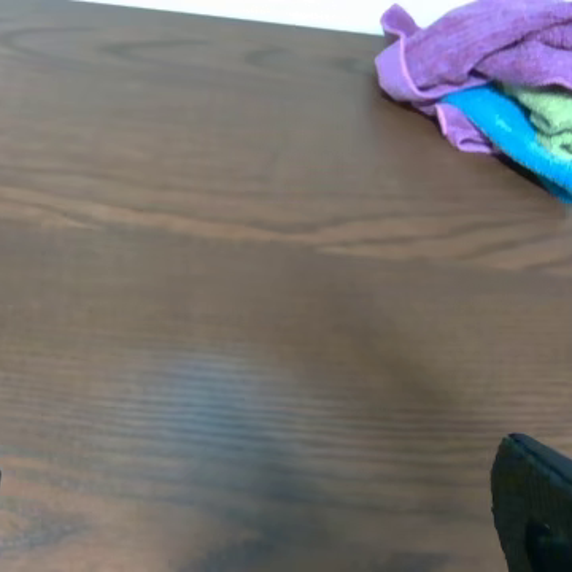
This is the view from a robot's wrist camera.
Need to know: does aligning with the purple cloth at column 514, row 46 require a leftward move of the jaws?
no
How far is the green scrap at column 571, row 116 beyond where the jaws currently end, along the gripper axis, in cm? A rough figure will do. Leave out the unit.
34
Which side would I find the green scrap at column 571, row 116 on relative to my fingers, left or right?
right
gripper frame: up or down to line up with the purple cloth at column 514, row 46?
up
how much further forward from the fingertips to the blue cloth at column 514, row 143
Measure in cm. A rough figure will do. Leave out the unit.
34
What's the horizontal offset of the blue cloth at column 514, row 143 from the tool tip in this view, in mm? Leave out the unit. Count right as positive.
213
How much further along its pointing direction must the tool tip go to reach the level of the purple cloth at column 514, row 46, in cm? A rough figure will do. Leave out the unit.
37
